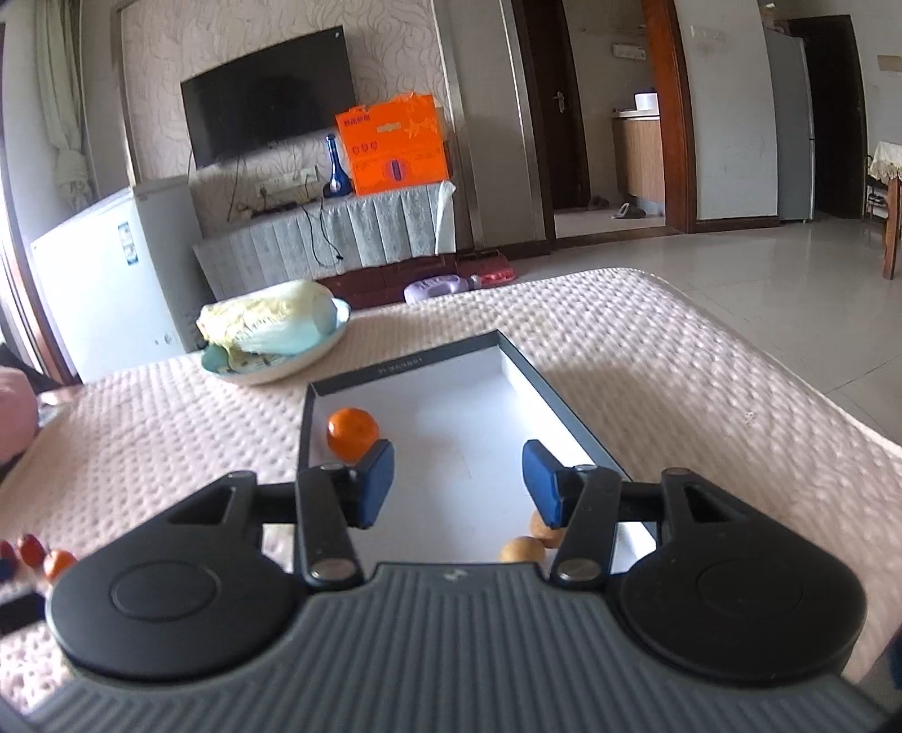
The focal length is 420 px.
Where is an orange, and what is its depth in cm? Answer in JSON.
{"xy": [352, 431], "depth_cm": 29.0}
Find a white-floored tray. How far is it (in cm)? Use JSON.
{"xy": [458, 408], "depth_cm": 34.2}
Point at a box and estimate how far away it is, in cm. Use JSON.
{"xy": [393, 141], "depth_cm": 155.0}
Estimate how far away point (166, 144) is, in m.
1.734
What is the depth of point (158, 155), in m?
1.752
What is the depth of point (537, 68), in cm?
282.3
